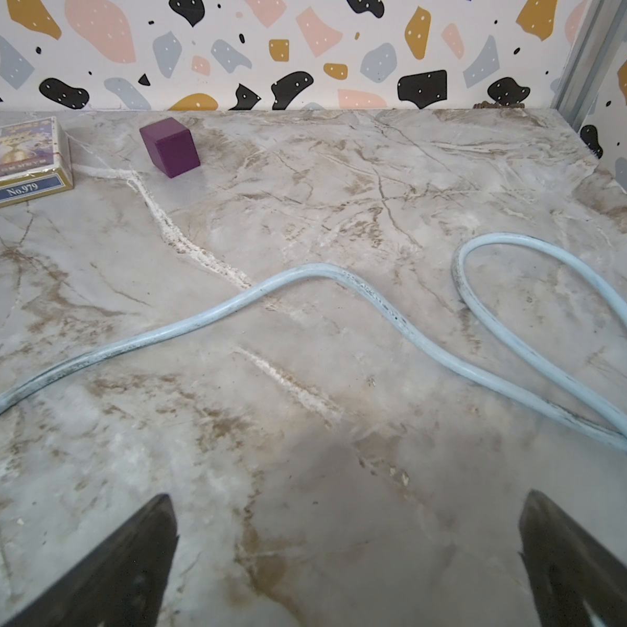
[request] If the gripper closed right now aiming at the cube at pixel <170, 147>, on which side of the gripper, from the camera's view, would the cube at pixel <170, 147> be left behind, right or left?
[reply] Left
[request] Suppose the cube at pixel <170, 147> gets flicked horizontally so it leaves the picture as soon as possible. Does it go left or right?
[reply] Left
